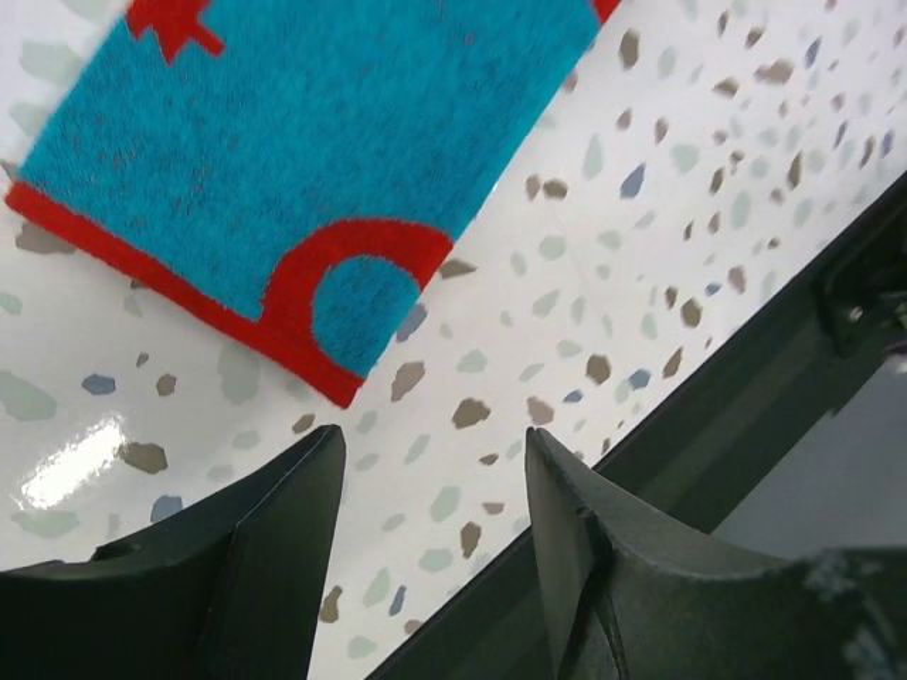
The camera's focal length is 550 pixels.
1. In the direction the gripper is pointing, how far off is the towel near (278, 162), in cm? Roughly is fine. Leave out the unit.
9
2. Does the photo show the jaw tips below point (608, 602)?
no
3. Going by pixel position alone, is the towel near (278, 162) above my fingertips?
yes
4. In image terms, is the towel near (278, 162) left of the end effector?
yes
